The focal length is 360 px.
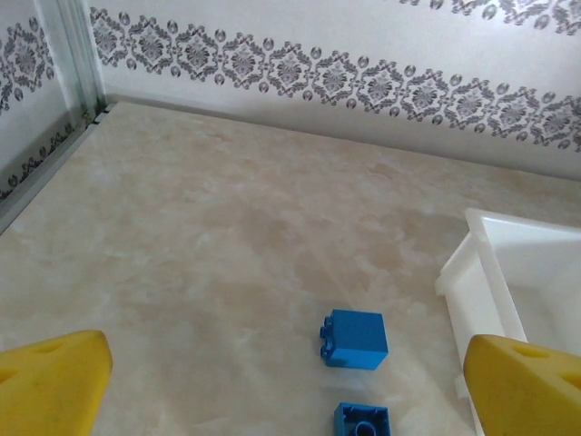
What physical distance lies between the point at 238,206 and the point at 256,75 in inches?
7.77

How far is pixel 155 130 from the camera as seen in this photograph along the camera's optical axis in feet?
1.474

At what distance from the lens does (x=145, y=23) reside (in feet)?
1.428

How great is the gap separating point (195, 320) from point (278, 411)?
9.2 cm

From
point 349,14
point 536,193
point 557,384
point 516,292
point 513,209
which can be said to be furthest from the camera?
point 536,193

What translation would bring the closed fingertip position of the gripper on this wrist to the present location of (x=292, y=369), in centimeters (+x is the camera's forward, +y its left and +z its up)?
(17.2, -0.5, -7.6)

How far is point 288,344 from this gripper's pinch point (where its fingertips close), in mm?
195

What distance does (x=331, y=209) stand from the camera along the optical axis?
0.392 meters

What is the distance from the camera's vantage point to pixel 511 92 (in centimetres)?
44.4

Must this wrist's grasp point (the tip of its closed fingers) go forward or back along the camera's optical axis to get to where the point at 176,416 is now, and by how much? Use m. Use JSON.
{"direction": "forward", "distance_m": 0.139}

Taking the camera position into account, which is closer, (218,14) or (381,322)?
(381,322)

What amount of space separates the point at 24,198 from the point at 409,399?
410mm

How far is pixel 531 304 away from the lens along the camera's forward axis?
335 mm

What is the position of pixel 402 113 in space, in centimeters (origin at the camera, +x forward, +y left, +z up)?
(48.0, -15.9, 14.4)

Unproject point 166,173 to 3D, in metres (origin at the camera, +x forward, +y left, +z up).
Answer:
(0.397, 0.131, 0.053)

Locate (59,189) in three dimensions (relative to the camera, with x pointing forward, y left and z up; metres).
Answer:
(0.359, 0.228, 0.032)

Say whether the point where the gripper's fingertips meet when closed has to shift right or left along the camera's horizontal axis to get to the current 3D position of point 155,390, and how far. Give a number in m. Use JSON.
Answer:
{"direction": "left", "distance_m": 0.089}

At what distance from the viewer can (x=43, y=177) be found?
1.280ft

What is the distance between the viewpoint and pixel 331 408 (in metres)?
0.249

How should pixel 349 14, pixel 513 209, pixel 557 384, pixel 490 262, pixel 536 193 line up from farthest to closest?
1. pixel 536 193
2. pixel 513 209
3. pixel 349 14
4. pixel 490 262
5. pixel 557 384

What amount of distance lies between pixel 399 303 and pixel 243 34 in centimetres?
35.6

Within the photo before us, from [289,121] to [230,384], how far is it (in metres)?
0.363

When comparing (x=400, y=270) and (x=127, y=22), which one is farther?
(x=127, y=22)

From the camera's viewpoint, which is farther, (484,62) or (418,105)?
(418,105)

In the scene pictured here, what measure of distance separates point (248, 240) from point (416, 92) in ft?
0.976

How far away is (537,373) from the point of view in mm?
69

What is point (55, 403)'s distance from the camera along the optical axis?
0.073 metres
